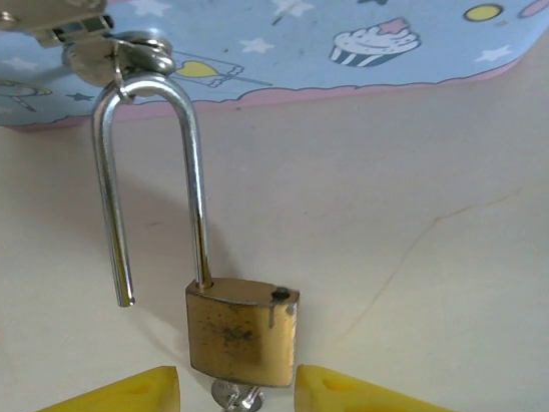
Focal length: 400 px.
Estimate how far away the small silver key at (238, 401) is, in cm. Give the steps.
True size ≈ 1.5 cm
Opposite edges: (212, 397), (260, 406)
Size in pixels = sqrt((260 - 212)^2 + (406 - 397)^2) = 49 px
Distance = focal length * true size / size in pixels = 400 * 1.5 / 49 = 12.2 cm
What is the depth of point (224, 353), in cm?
10.6
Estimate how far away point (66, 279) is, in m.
0.142
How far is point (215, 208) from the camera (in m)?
0.122
